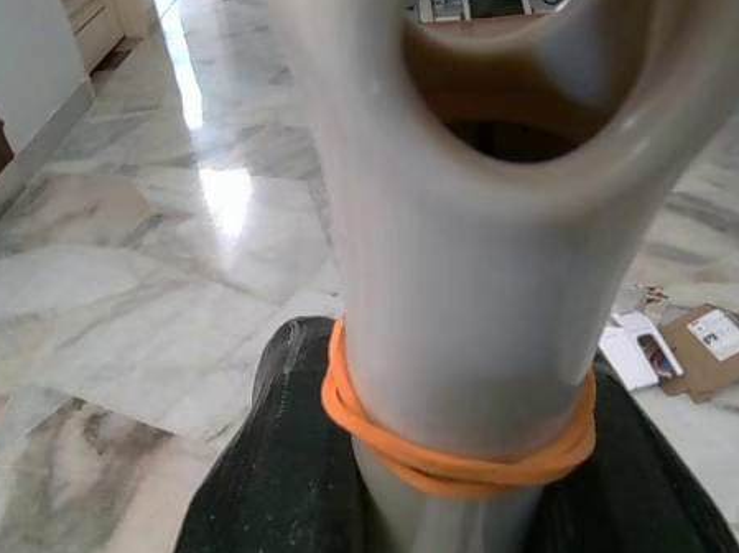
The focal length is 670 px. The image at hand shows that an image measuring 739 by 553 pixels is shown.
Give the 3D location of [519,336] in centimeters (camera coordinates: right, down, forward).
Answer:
(1.4, 0.6, 6.2)

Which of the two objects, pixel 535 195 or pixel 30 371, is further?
pixel 30 371

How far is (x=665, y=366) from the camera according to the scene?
1.075m

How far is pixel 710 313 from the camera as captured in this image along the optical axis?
1.137 m

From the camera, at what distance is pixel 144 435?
1099 mm

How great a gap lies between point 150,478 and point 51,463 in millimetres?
176

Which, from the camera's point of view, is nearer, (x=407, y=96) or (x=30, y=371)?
(x=407, y=96)

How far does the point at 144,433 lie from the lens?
1.103 m

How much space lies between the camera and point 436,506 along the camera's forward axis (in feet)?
0.210

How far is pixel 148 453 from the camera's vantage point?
1067 millimetres

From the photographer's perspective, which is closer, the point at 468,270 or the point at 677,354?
the point at 468,270

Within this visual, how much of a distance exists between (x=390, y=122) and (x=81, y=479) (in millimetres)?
1128

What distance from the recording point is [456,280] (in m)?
0.059

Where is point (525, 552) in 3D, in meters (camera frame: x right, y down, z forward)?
(0.017, 0.029, 0.069)

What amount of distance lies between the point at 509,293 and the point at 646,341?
3.730 feet

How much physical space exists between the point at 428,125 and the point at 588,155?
14mm

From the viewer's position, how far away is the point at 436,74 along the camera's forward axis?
60mm

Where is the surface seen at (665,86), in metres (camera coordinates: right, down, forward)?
(0.023, -0.015, 0.053)

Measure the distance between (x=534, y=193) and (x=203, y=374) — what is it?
1.203 meters

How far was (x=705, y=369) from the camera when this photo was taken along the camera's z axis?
107.4cm
